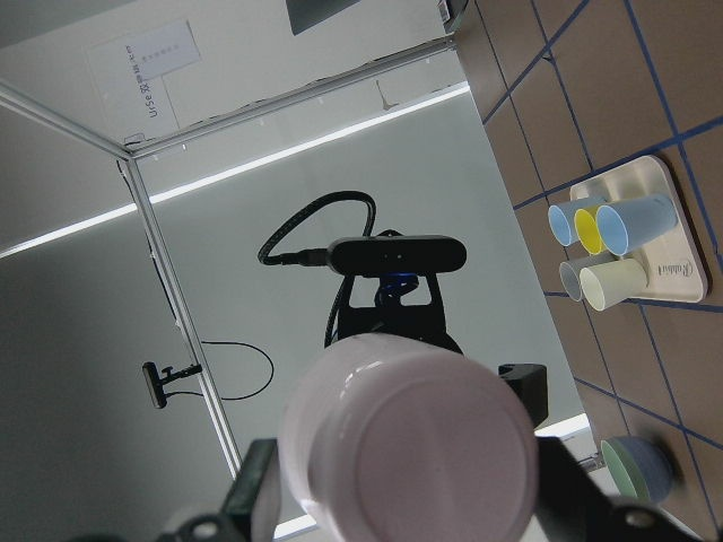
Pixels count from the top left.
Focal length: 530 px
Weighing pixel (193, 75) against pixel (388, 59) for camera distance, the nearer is pixel (388, 59).
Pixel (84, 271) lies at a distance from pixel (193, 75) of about 1.1 metres.
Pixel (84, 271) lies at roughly 2.6 metres from the camera.
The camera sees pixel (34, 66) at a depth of 2.7 metres.
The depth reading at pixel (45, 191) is 2.6 metres.
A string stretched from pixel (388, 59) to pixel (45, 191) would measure 2.0 metres.
